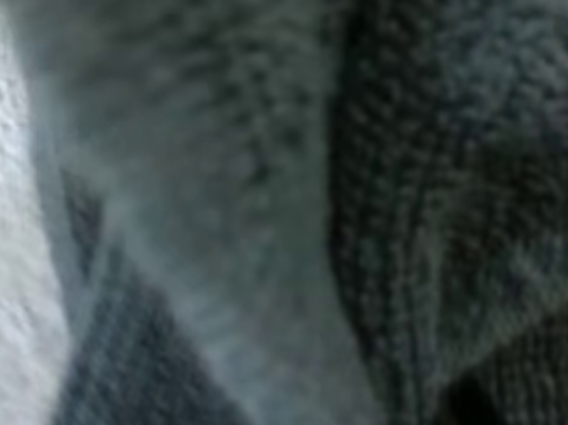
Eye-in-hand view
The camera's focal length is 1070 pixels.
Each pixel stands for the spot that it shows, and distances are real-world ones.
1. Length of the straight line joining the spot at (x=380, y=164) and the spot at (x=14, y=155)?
90 millimetres or so.
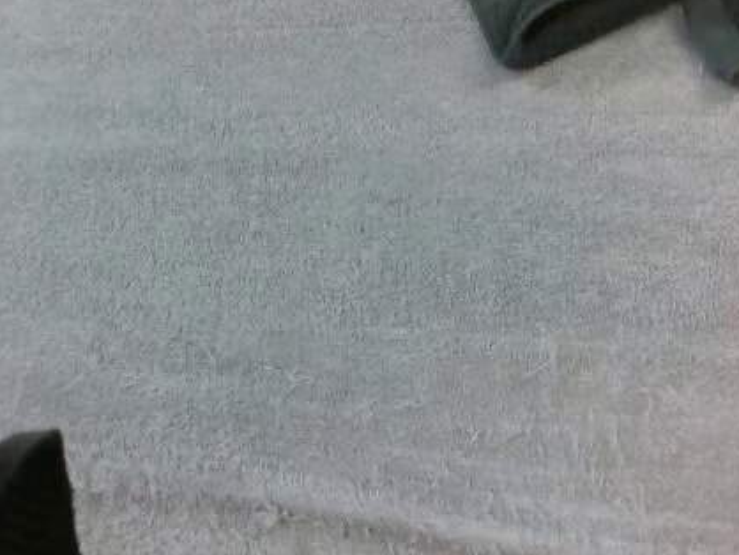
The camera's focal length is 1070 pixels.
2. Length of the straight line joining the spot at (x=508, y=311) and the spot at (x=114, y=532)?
191 millimetres or so.
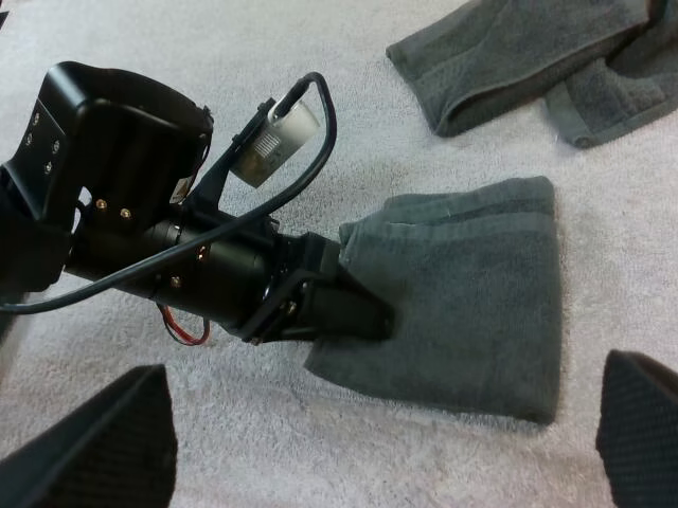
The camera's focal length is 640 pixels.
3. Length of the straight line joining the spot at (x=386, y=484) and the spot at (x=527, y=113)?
282 millimetres or so.
